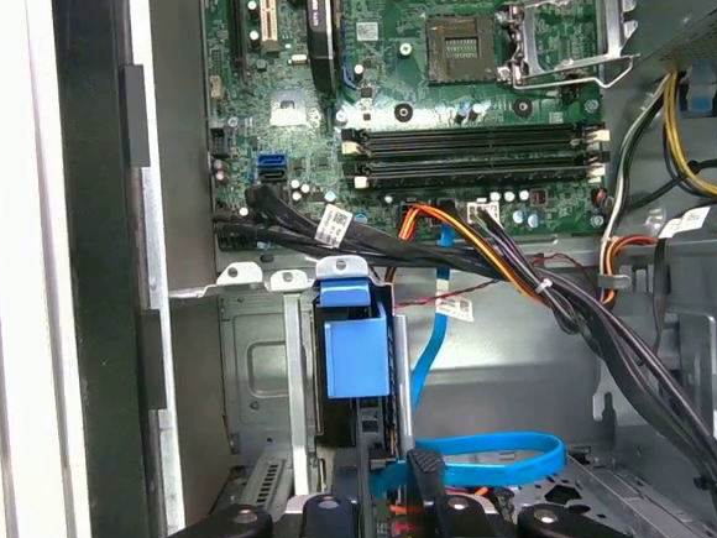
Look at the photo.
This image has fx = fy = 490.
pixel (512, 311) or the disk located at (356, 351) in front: disk located at (356, 351)
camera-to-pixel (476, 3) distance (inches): 12.2
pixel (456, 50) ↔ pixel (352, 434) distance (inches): 9.8
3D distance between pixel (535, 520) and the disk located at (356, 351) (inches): 3.0
